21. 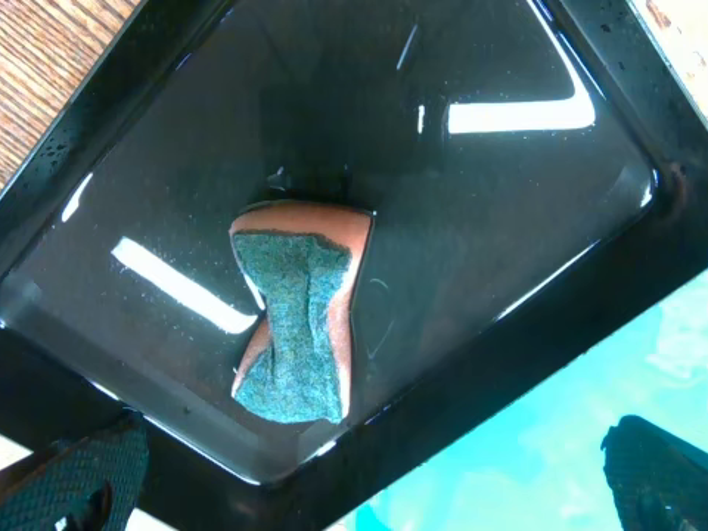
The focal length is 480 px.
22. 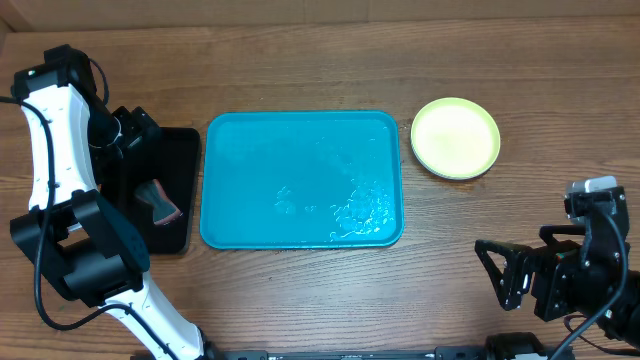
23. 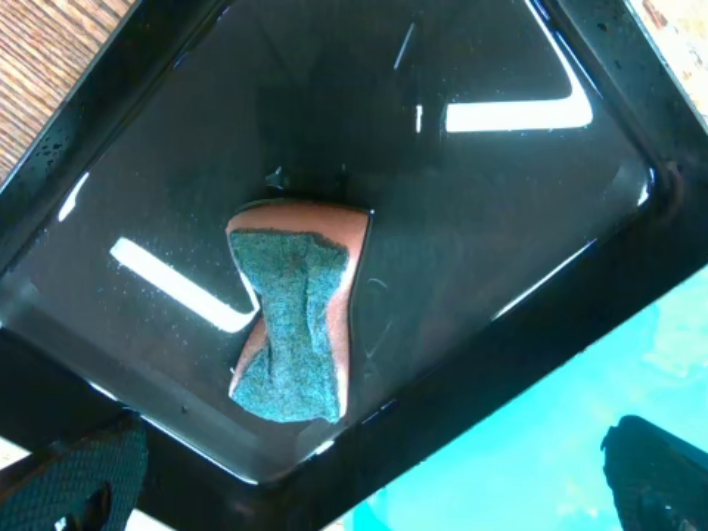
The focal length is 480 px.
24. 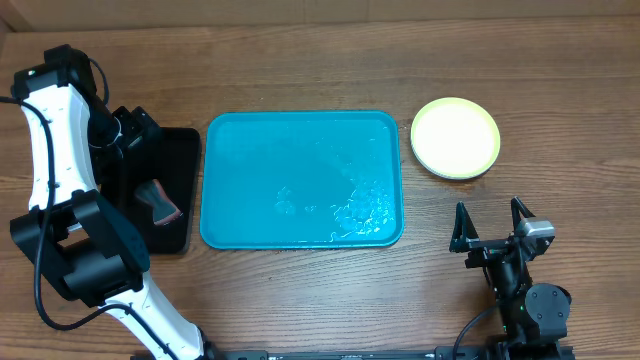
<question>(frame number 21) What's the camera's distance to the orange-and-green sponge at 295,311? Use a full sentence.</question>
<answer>The camera's distance to the orange-and-green sponge at 295,311 comes out to 186 mm.</answer>
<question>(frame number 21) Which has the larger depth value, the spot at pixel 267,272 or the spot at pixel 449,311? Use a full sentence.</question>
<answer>Between the spot at pixel 267,272 and the spot at pixel 449,311, the object deeper in the scene is the spot at pixel 449,311.</answer>
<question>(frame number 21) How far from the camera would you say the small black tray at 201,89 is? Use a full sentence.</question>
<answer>The depth of the small black tray at 201,89 is 180 mm.</answer>
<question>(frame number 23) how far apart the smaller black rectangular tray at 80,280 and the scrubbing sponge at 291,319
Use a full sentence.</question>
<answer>From the smaller black rectangular tray at 80,280 to the scrubbing sponge at 291,319 it is 100 mm.</answer>
